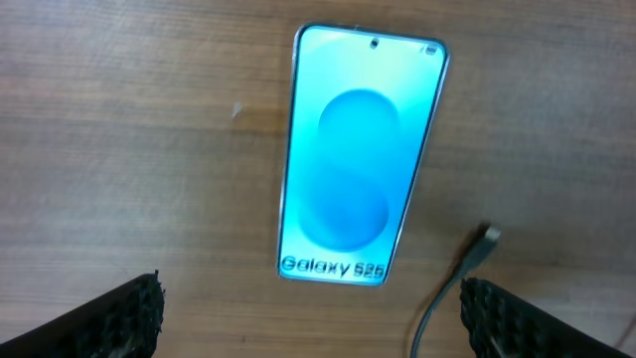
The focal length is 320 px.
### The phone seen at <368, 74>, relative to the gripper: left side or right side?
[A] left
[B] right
[B]

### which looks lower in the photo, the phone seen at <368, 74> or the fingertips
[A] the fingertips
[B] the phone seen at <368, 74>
[A]

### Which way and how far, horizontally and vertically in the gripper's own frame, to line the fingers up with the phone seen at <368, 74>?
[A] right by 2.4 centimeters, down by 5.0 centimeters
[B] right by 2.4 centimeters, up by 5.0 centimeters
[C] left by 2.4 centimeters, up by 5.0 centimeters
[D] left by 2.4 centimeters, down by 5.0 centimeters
[B]

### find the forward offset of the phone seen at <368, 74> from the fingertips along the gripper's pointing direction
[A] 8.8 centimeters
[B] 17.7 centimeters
[A]

